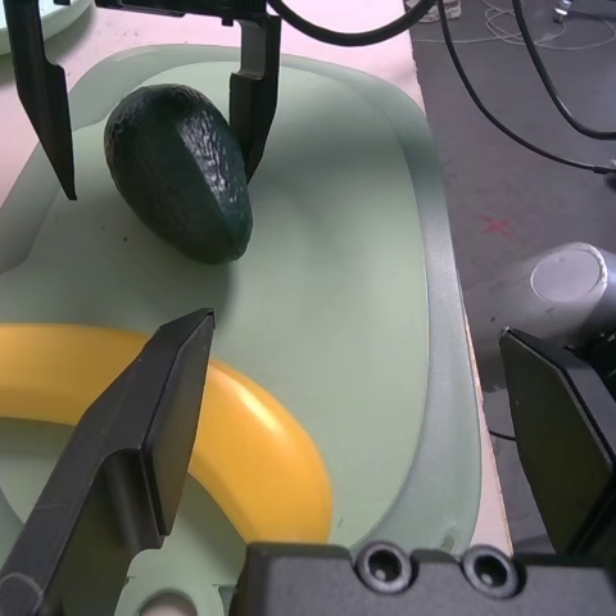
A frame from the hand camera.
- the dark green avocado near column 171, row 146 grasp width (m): 0.05
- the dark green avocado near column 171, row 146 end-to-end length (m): 0.08
